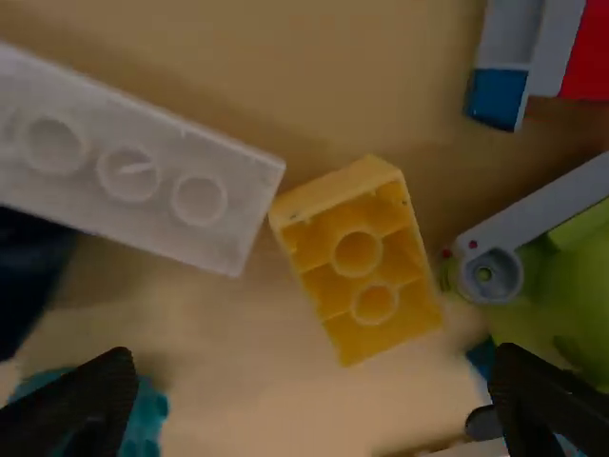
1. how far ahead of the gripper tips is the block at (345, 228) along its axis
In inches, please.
0.5 inches
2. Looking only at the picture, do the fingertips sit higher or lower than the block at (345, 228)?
lower
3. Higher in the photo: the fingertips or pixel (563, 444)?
the fingertips
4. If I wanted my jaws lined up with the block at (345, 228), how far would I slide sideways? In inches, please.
0.3 inches to the right
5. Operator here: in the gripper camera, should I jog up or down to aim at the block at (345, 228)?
up
